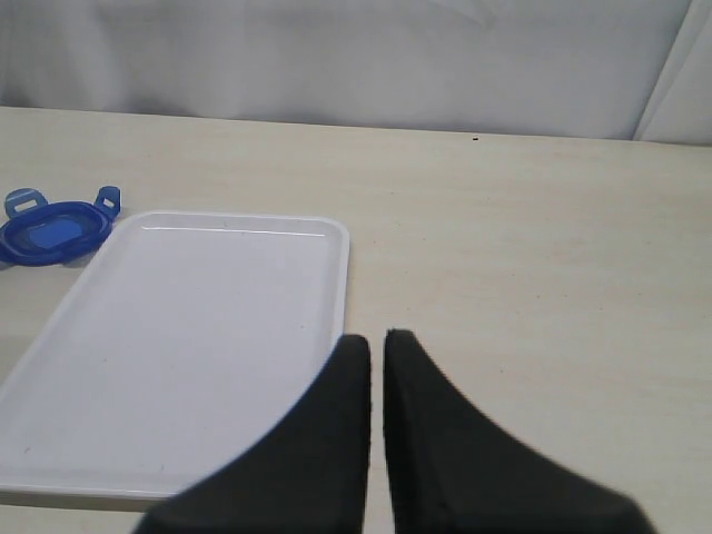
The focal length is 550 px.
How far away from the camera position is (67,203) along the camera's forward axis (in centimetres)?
52.0

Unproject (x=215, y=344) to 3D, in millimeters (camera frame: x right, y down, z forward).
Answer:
(-101, 70, 398)

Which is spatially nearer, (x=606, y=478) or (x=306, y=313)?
(x=606, y=478)

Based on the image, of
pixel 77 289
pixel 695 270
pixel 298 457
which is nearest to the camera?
pixel 298 457

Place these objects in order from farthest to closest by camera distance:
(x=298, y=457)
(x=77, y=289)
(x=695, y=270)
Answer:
(x=695, y=270), (x=77, y=289), (x=298, y=457)

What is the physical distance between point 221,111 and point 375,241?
357 millimetres

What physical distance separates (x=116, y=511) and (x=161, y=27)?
0.581 m

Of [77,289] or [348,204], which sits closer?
[77,289]

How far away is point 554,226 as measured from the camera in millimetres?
552

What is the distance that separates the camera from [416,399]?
0.280ft

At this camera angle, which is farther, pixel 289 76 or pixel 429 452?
pixel 289 76

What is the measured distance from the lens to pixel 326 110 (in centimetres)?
73.5

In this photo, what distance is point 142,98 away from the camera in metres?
0.750

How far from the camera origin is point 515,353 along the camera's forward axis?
1.331ft

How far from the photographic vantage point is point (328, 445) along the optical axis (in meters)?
0.072

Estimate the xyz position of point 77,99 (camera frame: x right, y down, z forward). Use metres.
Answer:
(-0.379, -0.202, 0.758)

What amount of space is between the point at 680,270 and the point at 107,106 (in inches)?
28.23

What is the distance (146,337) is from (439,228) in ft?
0.937

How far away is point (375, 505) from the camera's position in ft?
1.007

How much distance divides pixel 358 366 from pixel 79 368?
339mm

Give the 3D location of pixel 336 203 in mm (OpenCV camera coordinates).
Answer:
(-19, -46, 569)

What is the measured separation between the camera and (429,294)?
456 mm

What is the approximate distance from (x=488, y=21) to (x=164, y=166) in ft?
1.350
